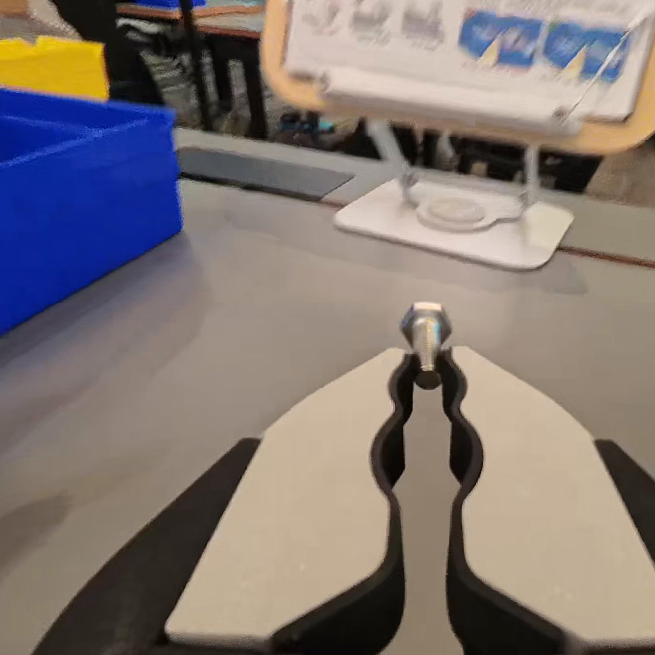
Give the 3D distance separating the point at (403, 38) and the point at (16, 45). [millimetres]
Close to 600 millimetres.
What's the distance to the point at (414, 324) from the camera position (millimetres)?
Its depth is about 147 millimetres.
Please report the distance between the lens and the point at (16, 45). [millimetres]
Close to 818 millimetres.
What's the distance to the point at (103, 341) from the camera position (millimetres)?
I'd estimate 396 millimetres.
So how much further back is the point at (414, 87) than the point at (463, 518), then (millimetres)?
About 353 millimetres further away.
what is distance of the point at (179, 488) to the camera
[millimetres]
The camera is 277 millimetres from the point at (179, 488).
Where along the depth axis is the point at (403, 38), counting from the camera (millimetres)?
Somewhere near 437 millimetres.
